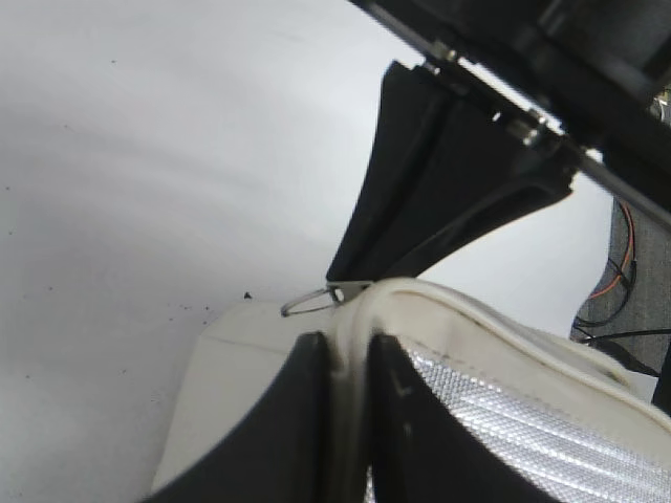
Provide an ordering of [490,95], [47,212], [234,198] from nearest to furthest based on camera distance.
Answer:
1. [490,95]
2. [47,212]
3. [234,198]

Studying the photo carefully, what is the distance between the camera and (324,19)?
301mm

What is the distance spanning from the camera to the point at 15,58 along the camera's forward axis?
0.238 meters

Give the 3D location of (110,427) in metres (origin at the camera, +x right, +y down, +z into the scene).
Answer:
(-0.098, 0.084, 0.226)

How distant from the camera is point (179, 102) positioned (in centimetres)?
26.2

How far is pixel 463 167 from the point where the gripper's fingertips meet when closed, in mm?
61

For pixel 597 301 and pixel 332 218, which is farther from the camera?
pixel 597 301

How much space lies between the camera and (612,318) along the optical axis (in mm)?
1383

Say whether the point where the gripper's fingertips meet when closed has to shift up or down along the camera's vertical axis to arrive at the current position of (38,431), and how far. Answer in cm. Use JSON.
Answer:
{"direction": "down", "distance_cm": 4.7}

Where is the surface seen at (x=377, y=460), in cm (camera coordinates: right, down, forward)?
(0.8, 4.1, 9.4)

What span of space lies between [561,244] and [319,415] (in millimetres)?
290

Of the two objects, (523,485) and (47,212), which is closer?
(523,485)

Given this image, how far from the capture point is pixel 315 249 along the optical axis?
27.4 centimetres

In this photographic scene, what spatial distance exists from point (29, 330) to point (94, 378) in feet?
0.111

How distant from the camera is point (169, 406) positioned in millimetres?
237

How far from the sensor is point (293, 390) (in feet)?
0.297

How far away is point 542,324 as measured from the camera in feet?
1.055

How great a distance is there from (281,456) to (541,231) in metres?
0.298

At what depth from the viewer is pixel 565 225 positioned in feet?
1.119

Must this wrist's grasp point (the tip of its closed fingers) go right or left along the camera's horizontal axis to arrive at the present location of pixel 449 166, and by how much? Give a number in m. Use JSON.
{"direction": "right", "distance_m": 0.026}

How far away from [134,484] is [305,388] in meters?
0.178

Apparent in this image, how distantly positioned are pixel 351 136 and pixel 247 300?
11.0cm

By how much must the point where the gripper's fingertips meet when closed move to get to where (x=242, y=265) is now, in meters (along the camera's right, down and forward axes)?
(-0.049, -0.019, 0.139)

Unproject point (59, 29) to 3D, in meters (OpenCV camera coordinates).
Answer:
(-0.131, -0.097, 0.247)

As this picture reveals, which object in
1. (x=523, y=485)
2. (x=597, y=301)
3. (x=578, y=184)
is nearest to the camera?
(x=523, y=485)

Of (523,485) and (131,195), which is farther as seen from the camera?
(131,195)

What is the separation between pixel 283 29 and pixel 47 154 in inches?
5.48
